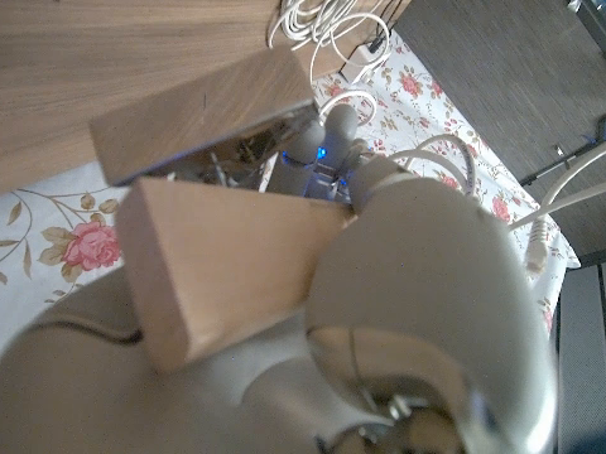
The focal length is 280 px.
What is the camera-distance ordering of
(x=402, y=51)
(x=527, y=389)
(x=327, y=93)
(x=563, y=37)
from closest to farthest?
(x=527, y=389) → (x=327, y=93) → (x=402, y=51) → (x=563, y=37)

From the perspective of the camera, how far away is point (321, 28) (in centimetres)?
47.6

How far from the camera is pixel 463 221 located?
2.61 inches

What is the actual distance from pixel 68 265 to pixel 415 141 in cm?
77.5

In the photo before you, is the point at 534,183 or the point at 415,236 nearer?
the point at 415,236

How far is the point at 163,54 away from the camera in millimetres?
309

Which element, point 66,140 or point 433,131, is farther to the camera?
point 433,131

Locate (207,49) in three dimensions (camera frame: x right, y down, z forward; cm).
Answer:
(-11.7, -20.1, 35.1)

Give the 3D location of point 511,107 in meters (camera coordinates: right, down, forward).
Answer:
(1.199, -0.630, 1.644)

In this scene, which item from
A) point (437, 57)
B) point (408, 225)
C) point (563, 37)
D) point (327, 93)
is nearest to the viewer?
point (408, 225)

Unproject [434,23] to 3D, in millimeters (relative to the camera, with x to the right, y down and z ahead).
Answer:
(755, -1075, 1651)

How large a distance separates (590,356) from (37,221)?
80.38 inches

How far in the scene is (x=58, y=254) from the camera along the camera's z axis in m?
0.312

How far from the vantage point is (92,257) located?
32.6cm

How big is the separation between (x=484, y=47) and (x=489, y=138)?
0.473 m

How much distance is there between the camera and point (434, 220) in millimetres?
68

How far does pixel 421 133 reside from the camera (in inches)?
32.01

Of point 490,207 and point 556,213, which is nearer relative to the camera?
point 490,207

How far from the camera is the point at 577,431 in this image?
1.134m

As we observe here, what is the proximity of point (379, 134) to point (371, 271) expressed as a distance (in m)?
0.697

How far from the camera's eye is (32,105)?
0.816 ft

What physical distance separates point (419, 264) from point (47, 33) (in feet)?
0.999
